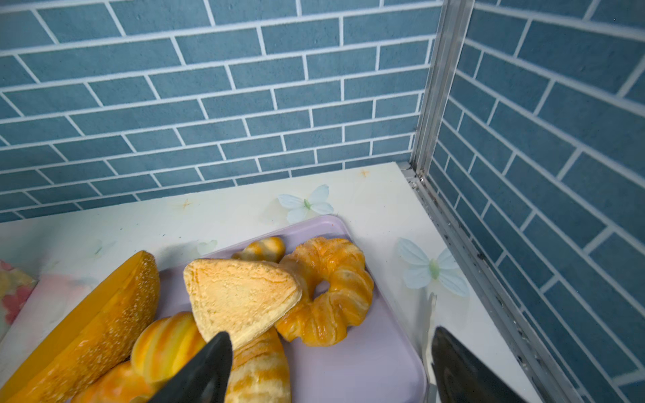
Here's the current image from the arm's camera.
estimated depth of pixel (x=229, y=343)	9.1 centimeters
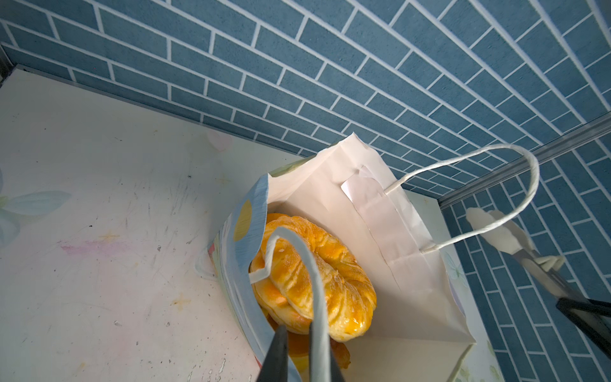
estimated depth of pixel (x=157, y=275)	32.1 centimeters
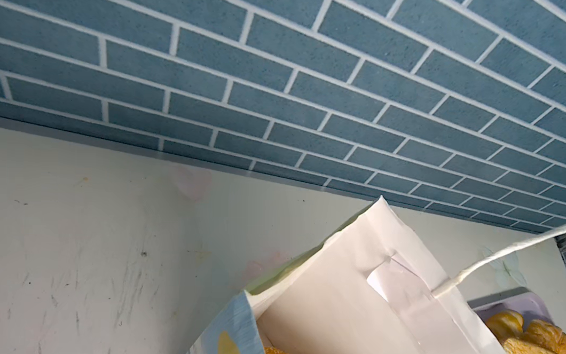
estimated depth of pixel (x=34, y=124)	48.7 centimeters
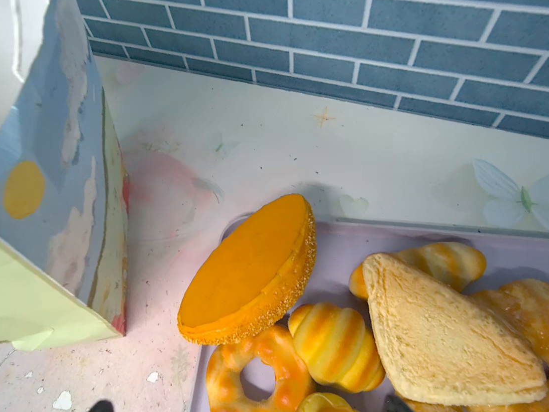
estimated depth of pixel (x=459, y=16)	38.5 centimeters
